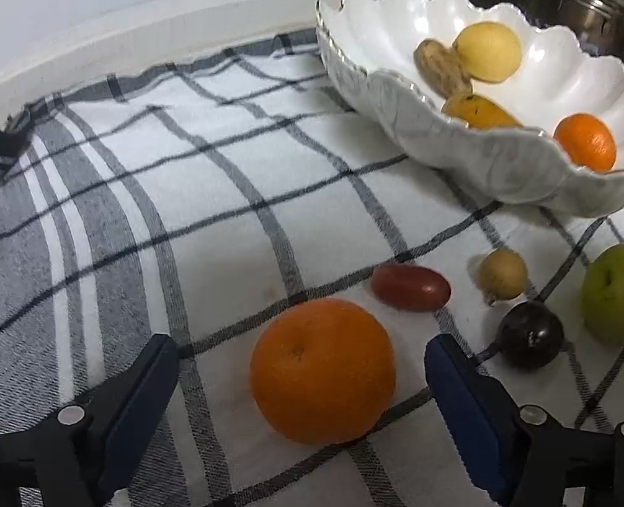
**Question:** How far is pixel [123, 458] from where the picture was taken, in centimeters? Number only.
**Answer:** 6.6

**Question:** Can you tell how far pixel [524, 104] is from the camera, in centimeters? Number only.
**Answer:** 27.5

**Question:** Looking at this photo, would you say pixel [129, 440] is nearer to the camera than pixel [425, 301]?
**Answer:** Yes

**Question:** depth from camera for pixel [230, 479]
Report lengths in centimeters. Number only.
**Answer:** 11.4

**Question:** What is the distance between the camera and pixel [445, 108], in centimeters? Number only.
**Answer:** 19.3

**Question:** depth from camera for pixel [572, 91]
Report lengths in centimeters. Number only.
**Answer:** 27.1

